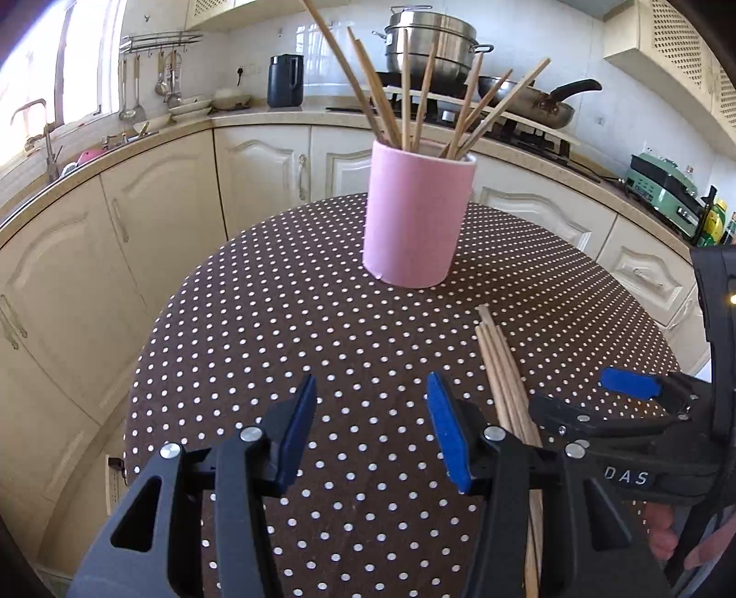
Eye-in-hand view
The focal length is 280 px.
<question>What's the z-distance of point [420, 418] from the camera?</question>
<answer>about 15.2 cm</answer>
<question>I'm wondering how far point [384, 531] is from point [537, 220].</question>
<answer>about 69.2 cm</answer>
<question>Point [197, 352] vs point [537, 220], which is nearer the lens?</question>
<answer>point [197, 352]</answer>
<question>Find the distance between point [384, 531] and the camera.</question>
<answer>about 10.4 cm</answer>
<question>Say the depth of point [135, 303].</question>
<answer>about 67.1 cm</answer>
